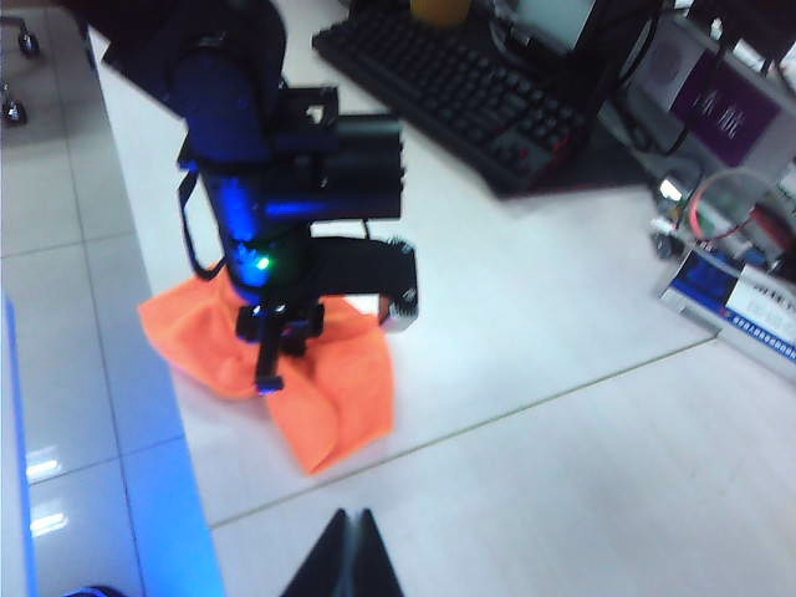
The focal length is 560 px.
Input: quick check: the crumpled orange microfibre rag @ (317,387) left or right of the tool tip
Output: left
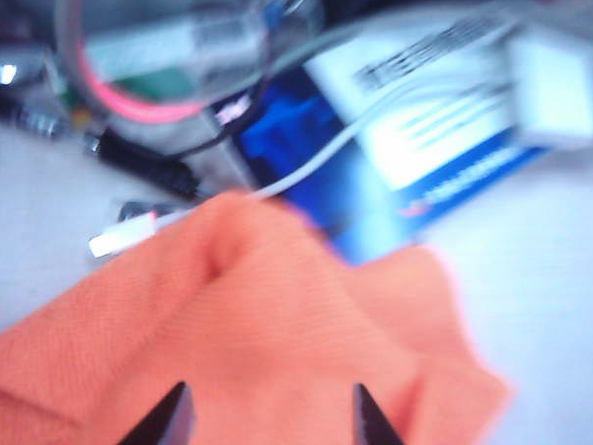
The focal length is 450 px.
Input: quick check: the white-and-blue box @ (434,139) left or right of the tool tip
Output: right
